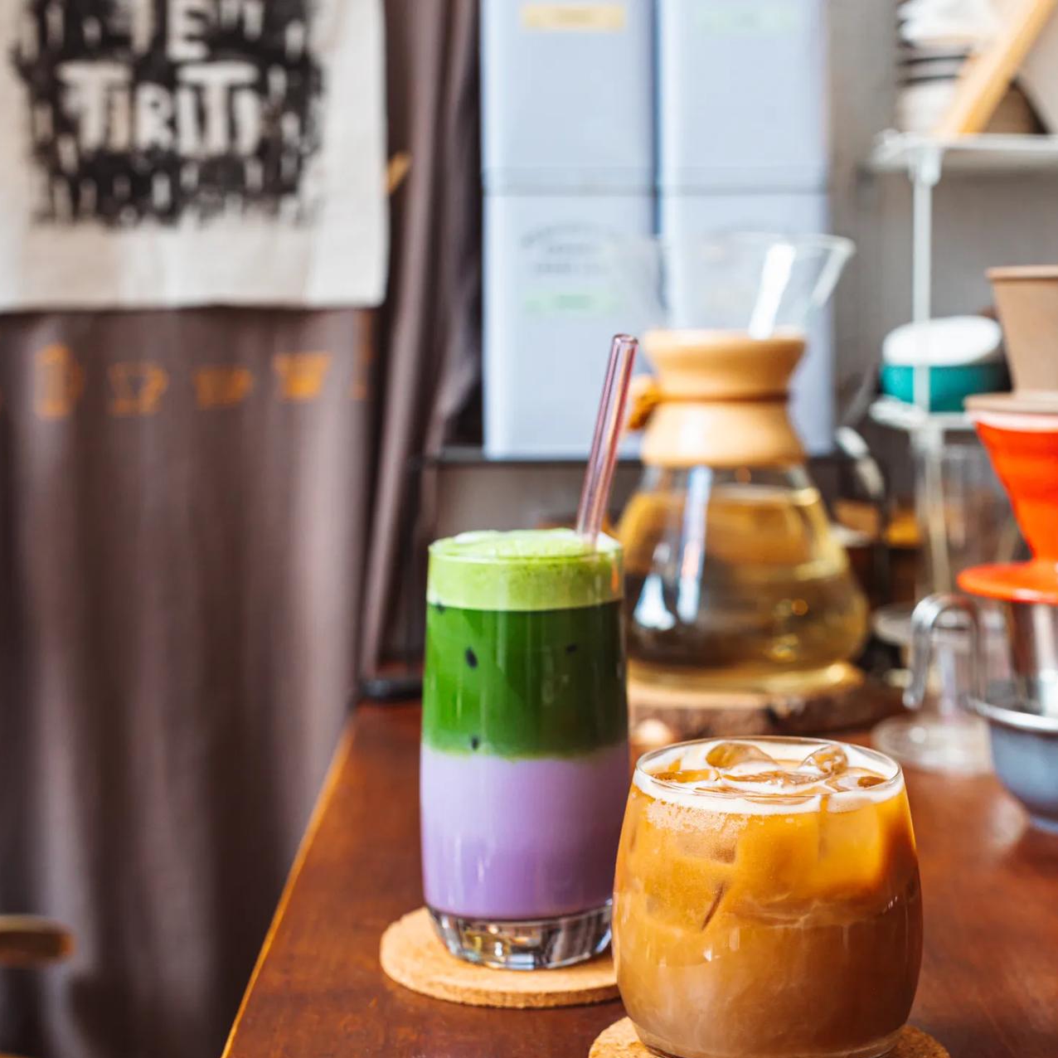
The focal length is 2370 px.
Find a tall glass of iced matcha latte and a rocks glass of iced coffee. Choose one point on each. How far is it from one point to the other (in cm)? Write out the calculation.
Tall glass of iced matcha latte: pixel (523, 746), depth ≈ 79.8 cm
Rocks glass of iced coffee: pixel (767, 910), depth ≈ 69.6 cm
Offset across the image ≈ 8.6 cm
Depth offset = 79.8 − 69.6 = 10.2 cm
Distance = √(offset across the image² + depth offset²) = √(8.6² + 10.2²) = 13.3 cm
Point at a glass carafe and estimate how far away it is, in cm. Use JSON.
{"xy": [733, 527], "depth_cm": 110.4}
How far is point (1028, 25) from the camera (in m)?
1.297
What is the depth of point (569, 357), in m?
1.434
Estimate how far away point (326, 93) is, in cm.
149.5
